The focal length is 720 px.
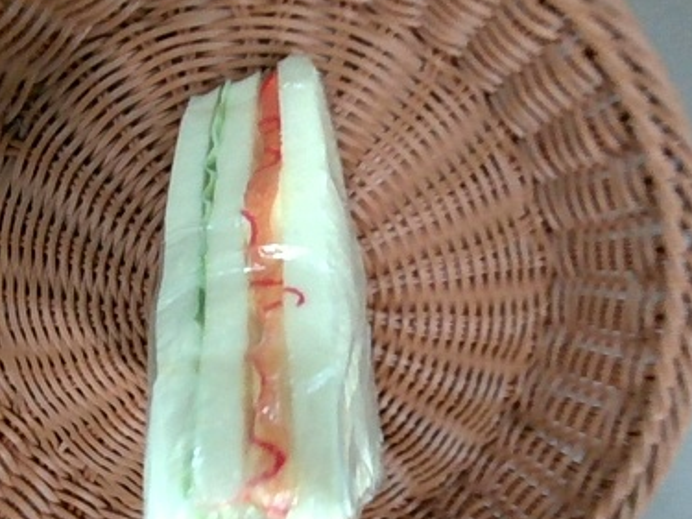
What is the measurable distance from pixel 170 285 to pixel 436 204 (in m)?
0.10

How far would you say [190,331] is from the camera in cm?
18.9

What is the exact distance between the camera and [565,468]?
262 mm

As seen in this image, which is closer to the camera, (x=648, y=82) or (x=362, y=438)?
(x=362, y=438)

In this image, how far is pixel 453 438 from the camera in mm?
284

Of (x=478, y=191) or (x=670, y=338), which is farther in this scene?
(x=478, y=191)

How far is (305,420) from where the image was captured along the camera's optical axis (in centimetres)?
17.4

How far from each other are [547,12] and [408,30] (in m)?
0.05

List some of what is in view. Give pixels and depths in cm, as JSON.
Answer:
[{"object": "basket", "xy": [561, 130], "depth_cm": 24.3}]

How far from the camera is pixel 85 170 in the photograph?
0.26 m

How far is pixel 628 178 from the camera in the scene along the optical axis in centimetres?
23.3

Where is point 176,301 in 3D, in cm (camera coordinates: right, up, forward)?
(-4.8, -1.2, 19.7)

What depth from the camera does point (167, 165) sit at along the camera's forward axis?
25.6 cm

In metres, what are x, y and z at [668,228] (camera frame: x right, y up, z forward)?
(0.097, 0.009, 0.226)

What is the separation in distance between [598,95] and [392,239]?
0.266 ft

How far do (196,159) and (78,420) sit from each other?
12.4cm

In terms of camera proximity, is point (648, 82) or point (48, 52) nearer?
point (648, 82)

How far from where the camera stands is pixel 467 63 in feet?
0.83
